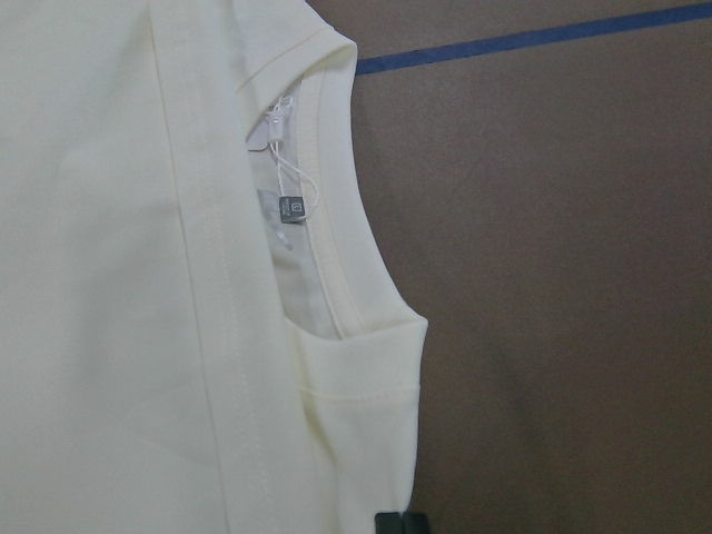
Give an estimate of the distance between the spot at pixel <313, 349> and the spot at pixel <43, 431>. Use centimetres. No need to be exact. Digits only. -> 12
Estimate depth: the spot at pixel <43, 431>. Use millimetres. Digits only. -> 212
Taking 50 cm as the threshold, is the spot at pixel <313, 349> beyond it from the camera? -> no
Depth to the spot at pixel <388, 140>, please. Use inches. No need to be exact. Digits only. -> 10
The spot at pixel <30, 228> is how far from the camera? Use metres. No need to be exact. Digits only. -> 0.24
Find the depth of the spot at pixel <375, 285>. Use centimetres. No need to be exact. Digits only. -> 23
